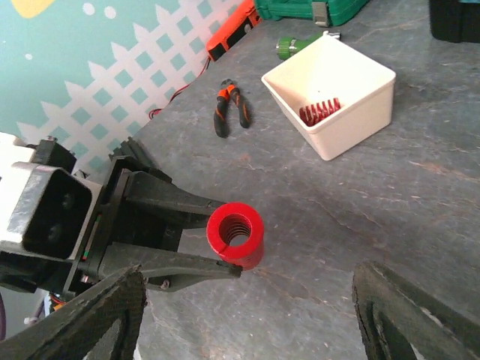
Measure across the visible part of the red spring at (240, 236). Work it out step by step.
Real size: about 2.9 cm
Edge pixels: (207, 236), (262, 236)
Size in the image = 262 - 207 = 55 px
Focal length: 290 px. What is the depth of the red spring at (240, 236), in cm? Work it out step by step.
Distance from the camera = focal length * real size / size in the image = 290 * 2.9 / 55 = 15.3 cm
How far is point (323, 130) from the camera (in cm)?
31.2
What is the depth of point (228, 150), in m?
0.461
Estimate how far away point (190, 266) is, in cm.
16.7
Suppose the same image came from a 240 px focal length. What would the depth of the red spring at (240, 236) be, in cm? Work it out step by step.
Distance from the camera = focal length * real size / size in the image = 240 * 2.9 / 55 = 12.7 cm
